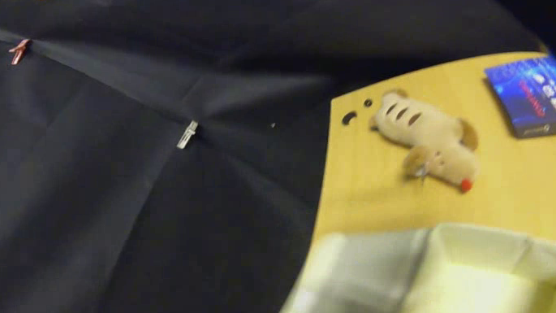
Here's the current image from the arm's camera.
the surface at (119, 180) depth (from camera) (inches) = 24.2
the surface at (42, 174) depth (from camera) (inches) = 18.8
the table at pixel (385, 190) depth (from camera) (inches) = 18.2
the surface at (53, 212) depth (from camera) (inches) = 18.2
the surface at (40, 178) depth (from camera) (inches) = 18.5
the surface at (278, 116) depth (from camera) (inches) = 34.8
